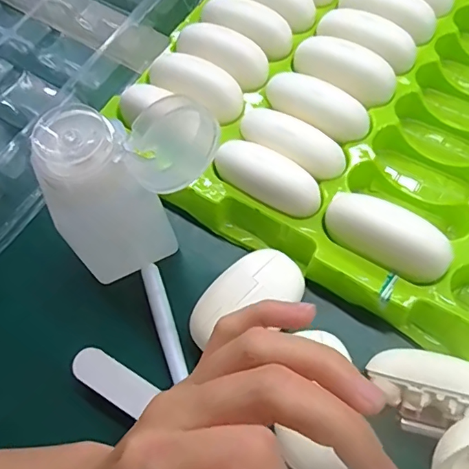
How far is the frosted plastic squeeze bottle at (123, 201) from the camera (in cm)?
25.5
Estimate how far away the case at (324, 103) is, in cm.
29.8
